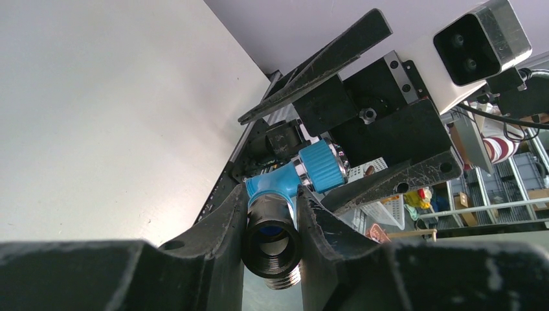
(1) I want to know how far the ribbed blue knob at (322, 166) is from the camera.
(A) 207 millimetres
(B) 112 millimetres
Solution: (A) 207 millimetres
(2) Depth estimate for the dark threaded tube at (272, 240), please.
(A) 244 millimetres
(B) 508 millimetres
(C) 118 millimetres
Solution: (C) 118 millimetres
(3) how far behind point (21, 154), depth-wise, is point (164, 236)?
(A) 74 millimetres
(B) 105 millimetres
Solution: (B) 105 millimetres
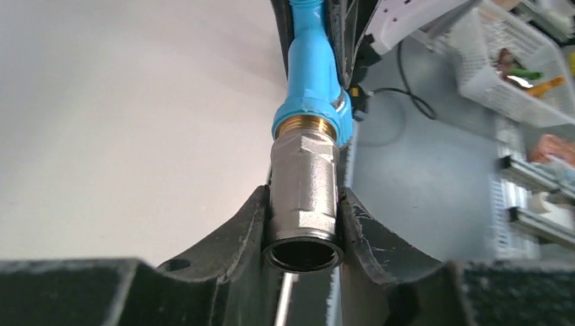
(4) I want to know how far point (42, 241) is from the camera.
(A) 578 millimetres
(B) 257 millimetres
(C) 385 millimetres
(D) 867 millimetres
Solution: (C) 385 millimetres
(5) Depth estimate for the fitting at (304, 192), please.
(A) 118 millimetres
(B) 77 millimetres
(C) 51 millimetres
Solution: (A) 118 millimetres
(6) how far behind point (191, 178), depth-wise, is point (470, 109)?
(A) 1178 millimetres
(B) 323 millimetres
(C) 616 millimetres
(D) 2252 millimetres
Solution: (B) 323 millimetres
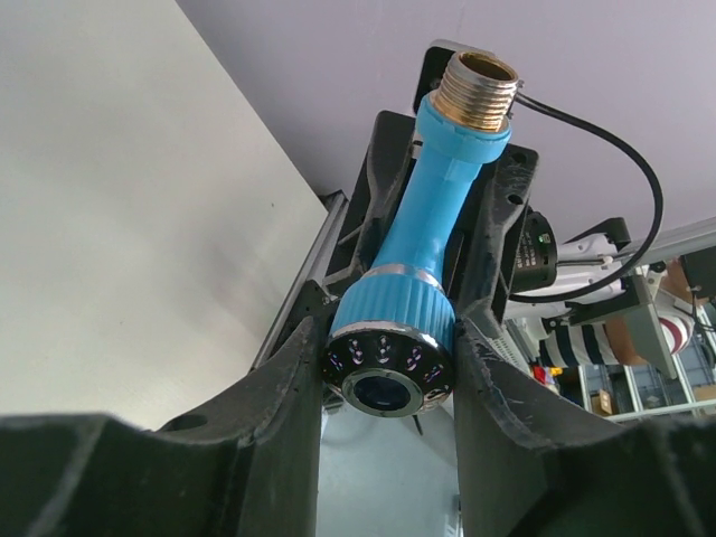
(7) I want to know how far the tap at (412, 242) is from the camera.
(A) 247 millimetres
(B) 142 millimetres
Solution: (B) 142 millimetres
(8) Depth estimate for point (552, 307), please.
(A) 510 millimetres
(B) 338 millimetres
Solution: (A) 510 millimetres
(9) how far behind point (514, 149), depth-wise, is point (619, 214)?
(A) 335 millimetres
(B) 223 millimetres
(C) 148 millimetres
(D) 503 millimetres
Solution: (D) 503 millimetres
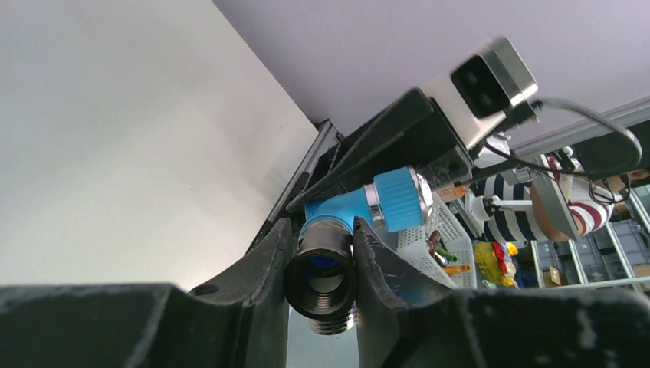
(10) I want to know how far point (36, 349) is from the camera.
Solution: 31 millimetres.
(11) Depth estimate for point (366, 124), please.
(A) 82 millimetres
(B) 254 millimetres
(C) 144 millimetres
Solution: (B) 254 millimetres
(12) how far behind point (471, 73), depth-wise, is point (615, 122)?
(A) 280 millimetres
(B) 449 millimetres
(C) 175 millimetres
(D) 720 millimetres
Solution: (B) 449 millimetres
